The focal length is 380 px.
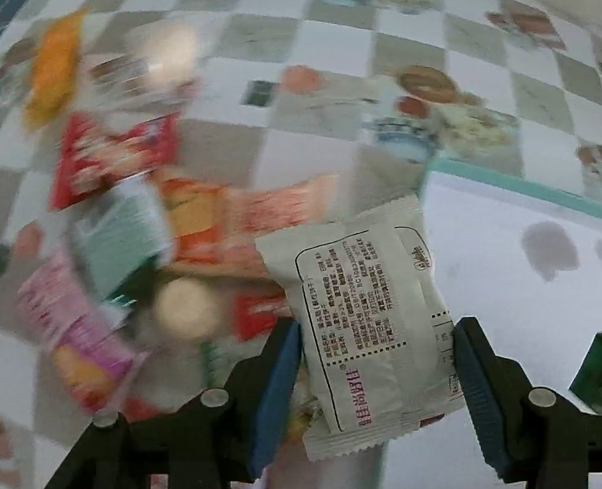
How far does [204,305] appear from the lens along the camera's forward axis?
196 millimetres

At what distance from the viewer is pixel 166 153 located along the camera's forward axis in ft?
0.805

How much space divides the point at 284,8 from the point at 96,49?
7.36 inches

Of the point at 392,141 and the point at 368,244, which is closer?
the point at 368,244

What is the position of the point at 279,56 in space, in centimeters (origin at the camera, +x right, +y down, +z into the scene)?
(-2.3, -15.4, 28.4)

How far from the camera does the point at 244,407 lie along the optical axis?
7.8cm

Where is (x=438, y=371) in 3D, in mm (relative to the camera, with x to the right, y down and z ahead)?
(43, 42, 113)

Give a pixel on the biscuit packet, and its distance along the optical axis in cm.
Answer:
(598, 366), 14.8 cm

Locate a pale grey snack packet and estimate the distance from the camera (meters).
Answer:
[370, 324], 0.118 meters

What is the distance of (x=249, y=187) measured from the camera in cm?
24.9

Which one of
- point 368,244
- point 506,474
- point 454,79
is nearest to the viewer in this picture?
point 506,474

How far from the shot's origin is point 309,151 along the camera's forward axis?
0.845ft

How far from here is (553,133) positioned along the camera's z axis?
0.270 meters

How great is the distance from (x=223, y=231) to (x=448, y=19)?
0.994ft

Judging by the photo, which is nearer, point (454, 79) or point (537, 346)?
point (537, 346)

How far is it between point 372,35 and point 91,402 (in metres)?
0.349

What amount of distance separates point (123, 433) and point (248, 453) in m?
0.028

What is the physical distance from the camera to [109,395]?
0.184m

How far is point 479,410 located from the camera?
0.081 meters

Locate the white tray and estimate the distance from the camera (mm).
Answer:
[535,360], 212 mm
